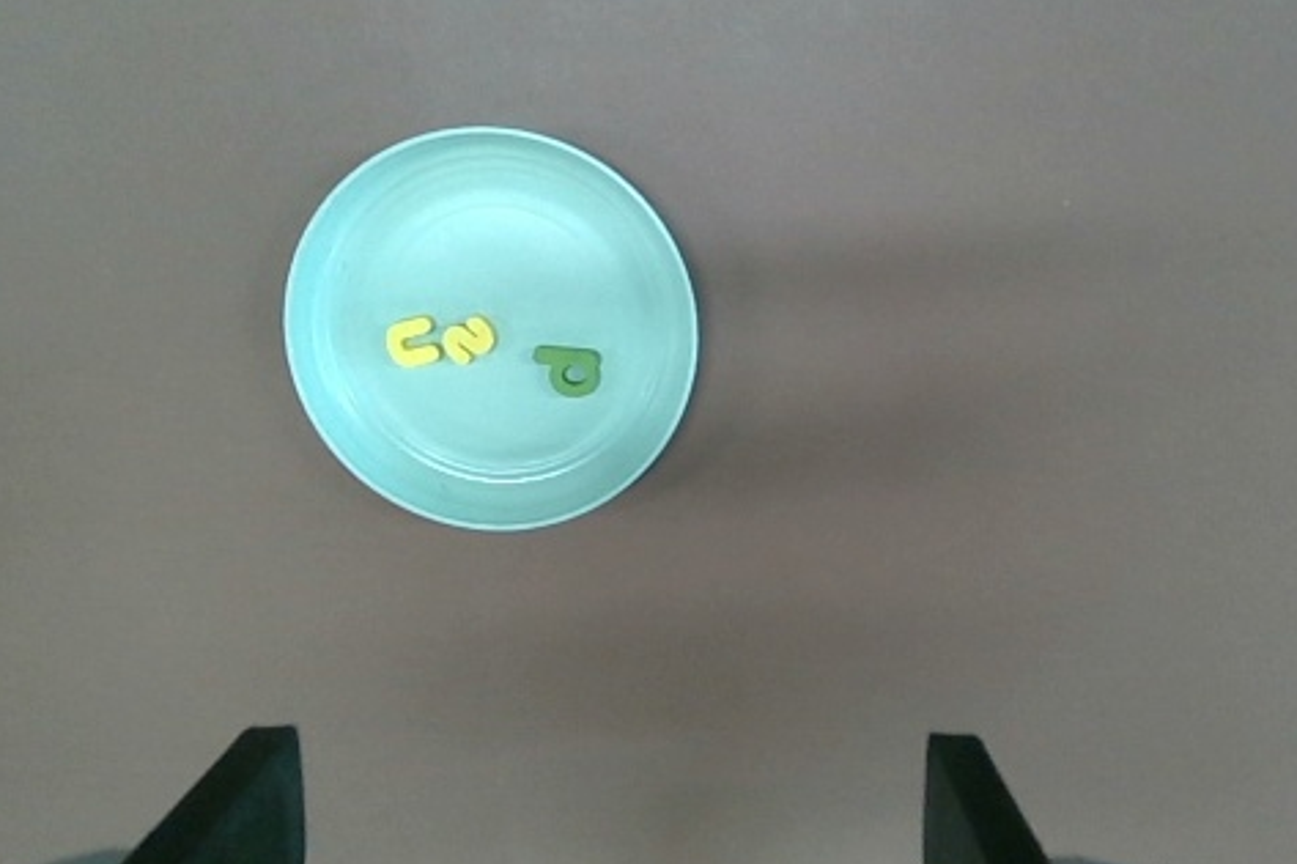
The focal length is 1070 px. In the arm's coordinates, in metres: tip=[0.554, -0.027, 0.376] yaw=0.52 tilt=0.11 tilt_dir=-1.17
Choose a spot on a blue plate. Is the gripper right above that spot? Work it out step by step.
Blue plate: pixel (489, 300)
Going straight down, the gripper lands at: (674, 329)
Error right in the picture ~ -0.092 m
Error up in the picture ~ 0.013 m
Picture right, in the arm's axes = (cos(yaw), sin(yaw)) = (cos(0.52), sin(0.52)) = (0.868, 0.497)
Picture up, in the arm's axes = (-sin(yaw), cos(yaw)) = (-0.497, 0.868)
Move = error right * picture right + error up * picture up = -0.092 * (0.868, 0.497) + 0.013 * (-0.497, 0.868) = (-0.086, -0.034) m
Goal = tip + move = (0.554, -0.027) + (-0.086, -0.034) = (0.468, -0.061) m
Length of the move = sqrt((-0.086)**2 + (-0.034)**2) = 0.092 m
Lined up (within 0.02 m)? 0.092 >= 0.02, so no
